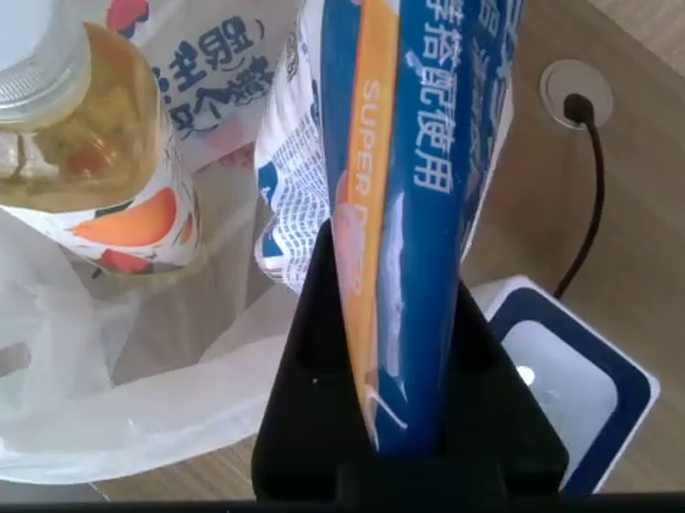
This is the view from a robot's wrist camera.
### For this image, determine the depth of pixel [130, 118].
Estimated at 14.3 centimetres.

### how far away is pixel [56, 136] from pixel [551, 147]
Best guess: 30.4 centimetres.

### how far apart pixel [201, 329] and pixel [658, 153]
Looks like 33.7 centimetres.

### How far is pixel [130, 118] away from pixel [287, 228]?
I'd say 6.1 centimetres.

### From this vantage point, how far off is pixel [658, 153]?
Its depth is about 33.9 centimetres.

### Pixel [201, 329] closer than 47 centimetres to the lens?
Yep.

